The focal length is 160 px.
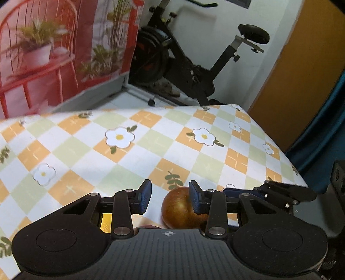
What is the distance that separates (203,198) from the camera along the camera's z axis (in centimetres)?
10.8

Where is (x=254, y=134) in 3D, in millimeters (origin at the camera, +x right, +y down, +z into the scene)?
(242, -31, 416)

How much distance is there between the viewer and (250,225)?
59 millimetres

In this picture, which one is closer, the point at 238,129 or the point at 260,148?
the point at 260,148

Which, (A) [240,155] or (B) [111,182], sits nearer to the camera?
(B) [111,182]

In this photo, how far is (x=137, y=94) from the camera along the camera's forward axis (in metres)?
1.218

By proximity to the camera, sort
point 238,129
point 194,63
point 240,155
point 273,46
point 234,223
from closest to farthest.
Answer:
point 234,223, point 240,155, point 238,129, point 273,46, point 194,63

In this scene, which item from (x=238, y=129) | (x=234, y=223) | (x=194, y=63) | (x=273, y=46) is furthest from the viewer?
(x=194, y=63)

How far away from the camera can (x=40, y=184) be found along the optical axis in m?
0.184

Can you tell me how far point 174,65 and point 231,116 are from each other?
789 mm

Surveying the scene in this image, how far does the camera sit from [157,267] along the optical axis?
0.134 feet

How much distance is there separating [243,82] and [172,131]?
109.3cm

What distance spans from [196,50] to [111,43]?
69.1 cm

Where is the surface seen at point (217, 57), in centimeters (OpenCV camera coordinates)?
(37.8, -69.4, 109.8)

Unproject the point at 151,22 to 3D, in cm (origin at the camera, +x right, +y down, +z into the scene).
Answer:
(-13.0, -88.3, 90.1)

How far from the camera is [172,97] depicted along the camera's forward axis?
1301mm

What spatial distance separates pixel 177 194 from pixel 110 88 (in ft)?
3.510

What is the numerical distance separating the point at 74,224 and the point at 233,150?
34.3cm

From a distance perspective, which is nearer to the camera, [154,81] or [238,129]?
[238,129]

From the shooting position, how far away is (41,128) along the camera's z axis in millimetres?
251

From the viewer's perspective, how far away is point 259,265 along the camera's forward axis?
0.036 metres

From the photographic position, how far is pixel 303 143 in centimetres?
64.0

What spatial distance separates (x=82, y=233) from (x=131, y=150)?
0.227 metres
